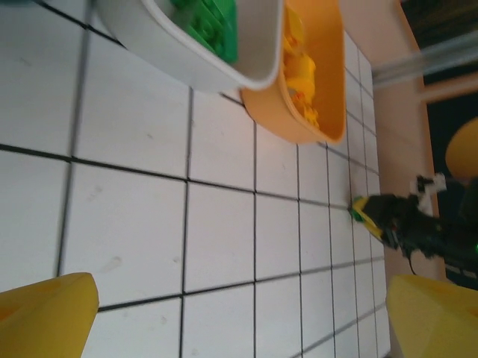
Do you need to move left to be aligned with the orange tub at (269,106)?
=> no
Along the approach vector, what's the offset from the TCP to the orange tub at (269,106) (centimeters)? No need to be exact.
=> 25 centimeters
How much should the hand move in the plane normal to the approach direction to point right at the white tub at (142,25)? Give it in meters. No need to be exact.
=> left by 0.07 meters and up by 0.08 meters
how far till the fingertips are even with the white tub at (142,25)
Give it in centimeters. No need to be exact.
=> 16 centimeters
